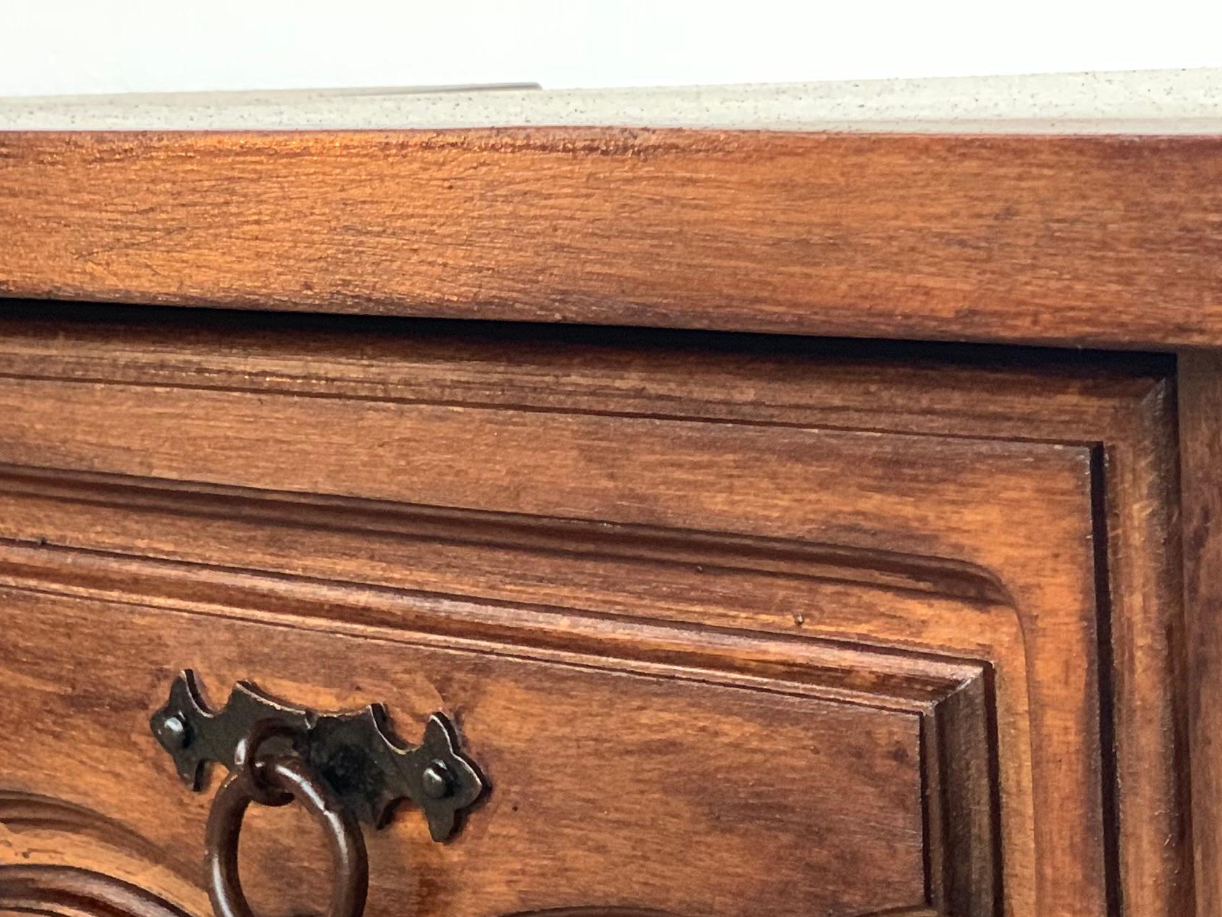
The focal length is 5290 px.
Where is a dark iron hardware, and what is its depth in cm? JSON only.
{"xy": [329, 751], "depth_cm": 98.2}
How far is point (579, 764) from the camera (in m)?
0.944
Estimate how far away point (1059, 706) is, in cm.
87.0
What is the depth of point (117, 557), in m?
1.028
